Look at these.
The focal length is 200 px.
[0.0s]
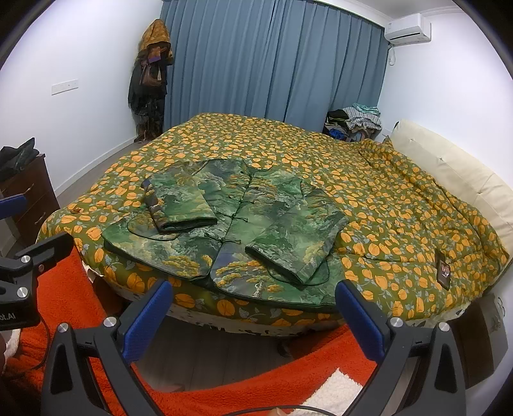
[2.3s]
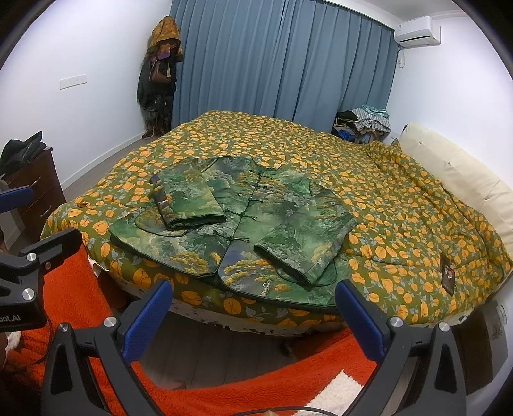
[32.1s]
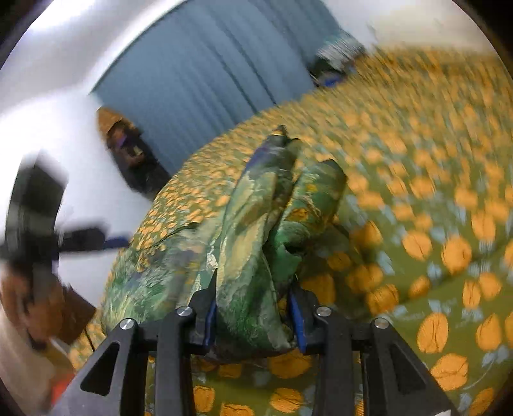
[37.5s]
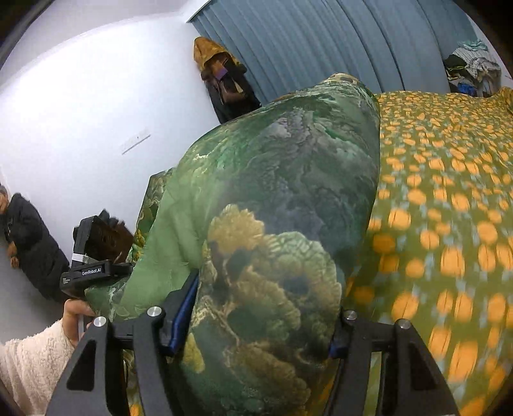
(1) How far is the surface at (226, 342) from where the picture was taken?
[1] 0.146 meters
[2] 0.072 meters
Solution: 2
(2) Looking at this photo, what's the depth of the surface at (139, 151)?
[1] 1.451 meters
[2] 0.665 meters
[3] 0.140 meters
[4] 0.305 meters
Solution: 1
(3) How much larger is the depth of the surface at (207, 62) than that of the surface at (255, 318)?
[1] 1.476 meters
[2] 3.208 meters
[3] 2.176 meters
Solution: 1
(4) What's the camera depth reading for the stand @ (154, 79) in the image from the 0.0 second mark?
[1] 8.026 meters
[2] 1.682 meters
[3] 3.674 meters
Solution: 2
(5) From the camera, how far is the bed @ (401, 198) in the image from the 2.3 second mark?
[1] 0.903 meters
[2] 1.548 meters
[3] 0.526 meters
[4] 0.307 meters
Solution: 1
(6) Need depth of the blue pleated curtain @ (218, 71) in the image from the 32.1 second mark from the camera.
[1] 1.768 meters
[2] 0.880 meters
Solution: 1
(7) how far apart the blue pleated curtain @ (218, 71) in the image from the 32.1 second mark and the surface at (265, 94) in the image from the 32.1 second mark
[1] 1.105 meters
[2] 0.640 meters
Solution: 2
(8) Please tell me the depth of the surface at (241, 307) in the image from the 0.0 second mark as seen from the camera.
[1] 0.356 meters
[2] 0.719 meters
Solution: 1
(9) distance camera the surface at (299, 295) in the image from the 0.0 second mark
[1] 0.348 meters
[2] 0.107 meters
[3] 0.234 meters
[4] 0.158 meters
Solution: 1
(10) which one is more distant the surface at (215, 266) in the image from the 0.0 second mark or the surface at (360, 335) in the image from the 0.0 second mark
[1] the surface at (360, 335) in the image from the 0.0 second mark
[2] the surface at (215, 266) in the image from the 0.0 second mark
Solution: 2
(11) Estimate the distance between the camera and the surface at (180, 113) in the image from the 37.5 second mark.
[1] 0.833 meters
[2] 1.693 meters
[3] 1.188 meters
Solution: 2
